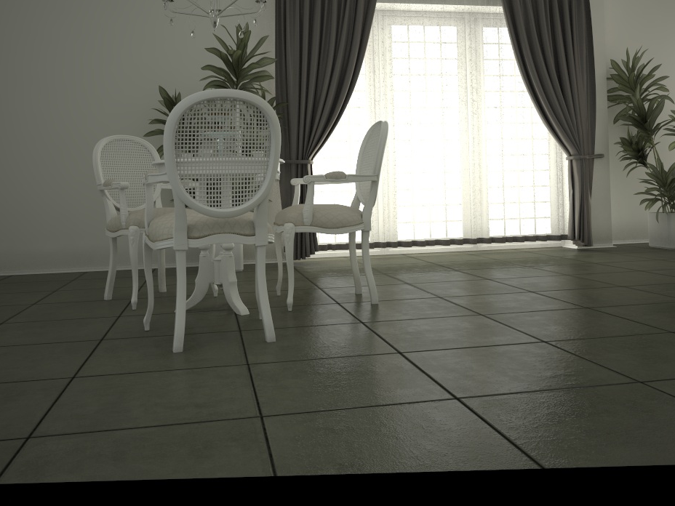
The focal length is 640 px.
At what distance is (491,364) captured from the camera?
2.36m

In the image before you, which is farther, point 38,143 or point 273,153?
point 38,143

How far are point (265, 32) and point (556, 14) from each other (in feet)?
9.45

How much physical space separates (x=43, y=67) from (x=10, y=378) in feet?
13.4

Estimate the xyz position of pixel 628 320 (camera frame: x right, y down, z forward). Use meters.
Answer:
(1.36, 0.31, 3.06)

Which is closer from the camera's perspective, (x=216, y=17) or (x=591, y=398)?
(x=591, y=398)

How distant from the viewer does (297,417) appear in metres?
1.86

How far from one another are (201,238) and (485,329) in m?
1.32

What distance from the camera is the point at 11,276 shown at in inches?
217

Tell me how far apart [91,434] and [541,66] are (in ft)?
18.6

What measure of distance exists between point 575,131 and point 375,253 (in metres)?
2.33

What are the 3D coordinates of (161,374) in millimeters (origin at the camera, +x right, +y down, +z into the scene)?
(-623, 429, 2329)

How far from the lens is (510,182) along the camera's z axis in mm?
6426

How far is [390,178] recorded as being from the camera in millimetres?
6198

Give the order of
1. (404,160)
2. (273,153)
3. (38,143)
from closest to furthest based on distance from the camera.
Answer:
1. (273,153)
2. (38,143)
3. (404,160)

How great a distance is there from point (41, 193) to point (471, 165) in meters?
4.03

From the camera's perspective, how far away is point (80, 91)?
5620mm

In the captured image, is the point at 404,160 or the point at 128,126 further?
the point at 404,160

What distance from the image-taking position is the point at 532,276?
15.3 feet

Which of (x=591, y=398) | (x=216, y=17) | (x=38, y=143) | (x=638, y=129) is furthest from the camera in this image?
(x=638, y=129)

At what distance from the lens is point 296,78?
5.75 meters

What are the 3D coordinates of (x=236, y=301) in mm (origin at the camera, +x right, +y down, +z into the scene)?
(-543, 258, 3500)

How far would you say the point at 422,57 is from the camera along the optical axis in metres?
6.13
